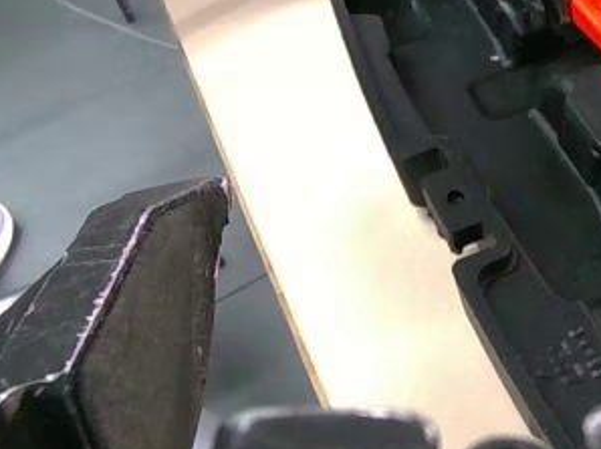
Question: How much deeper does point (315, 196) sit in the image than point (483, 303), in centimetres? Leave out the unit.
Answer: 5.8

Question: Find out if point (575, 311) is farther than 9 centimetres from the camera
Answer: Yep

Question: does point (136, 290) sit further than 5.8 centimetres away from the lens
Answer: Yep

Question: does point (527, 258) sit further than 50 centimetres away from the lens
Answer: Nope

